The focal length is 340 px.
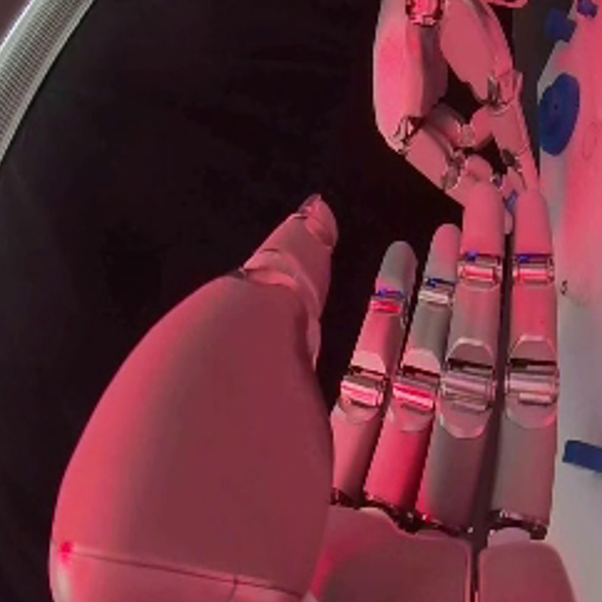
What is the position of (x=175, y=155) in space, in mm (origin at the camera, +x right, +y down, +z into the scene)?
(-289, -270, 725)

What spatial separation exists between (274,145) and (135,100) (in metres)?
0.435

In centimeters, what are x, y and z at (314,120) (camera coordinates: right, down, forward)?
(3.0, -30.7, 68.3)

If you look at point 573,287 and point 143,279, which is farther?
point 143,279

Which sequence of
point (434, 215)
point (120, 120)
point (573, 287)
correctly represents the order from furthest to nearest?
point (120, 120)
point (434, 215)
point (573, 287)

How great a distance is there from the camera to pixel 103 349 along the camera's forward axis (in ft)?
2.170

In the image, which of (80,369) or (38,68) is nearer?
(80,369)

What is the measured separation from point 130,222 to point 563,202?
77.8cm

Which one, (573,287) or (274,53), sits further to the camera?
(274,53)

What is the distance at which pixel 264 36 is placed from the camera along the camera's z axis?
750 mm

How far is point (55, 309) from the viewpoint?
701 mm

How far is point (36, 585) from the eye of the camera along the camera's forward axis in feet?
1.867

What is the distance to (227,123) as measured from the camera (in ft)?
2.353

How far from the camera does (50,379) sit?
66.8 centimetres

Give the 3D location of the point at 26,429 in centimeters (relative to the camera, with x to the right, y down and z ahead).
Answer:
(-68.3, 25.3, 65.3)

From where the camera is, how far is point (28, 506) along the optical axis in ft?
2.012

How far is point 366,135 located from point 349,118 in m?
0.051

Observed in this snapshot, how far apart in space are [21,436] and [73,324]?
28.9 cm

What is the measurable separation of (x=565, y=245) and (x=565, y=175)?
0.055m

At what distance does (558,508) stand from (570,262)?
0.454 feet

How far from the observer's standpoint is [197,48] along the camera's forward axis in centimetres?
78.4

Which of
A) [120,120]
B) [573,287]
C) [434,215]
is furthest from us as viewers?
[120,120]

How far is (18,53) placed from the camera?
0.822 meters
